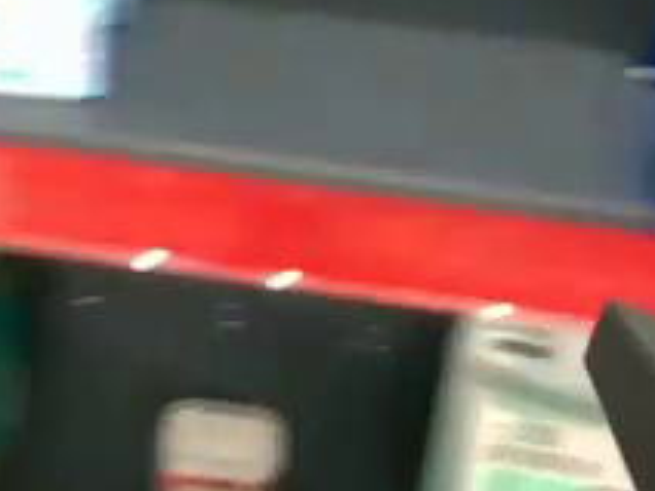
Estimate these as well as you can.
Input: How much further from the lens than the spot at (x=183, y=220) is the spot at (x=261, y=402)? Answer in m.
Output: Around 0.420 m.
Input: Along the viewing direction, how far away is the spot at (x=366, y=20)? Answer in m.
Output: Around 0.503 m.
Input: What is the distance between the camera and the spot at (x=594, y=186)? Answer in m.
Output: Around 0.416 m.
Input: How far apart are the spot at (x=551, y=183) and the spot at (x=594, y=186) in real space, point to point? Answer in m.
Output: Around 0.016 m.
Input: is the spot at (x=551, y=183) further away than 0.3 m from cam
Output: Yep.
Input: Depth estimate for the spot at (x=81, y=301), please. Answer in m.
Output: Around 0.760 m.
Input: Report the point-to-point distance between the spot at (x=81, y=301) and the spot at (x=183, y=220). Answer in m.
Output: Around 0.395 m.
